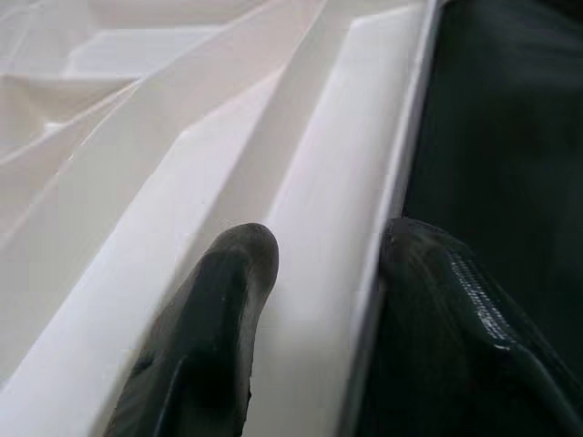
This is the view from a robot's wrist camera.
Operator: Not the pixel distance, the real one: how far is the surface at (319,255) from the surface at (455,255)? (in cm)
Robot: 5.9 cm.
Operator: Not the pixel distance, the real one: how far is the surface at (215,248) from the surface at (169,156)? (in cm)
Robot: 10.4 cm.
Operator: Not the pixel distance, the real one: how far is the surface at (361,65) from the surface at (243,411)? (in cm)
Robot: 17.1 cm.
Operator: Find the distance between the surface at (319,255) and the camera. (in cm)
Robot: 12.5 cm.
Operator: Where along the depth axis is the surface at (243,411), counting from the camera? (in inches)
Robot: 2.6 in.
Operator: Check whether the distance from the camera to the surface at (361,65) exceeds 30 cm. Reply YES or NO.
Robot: NO.
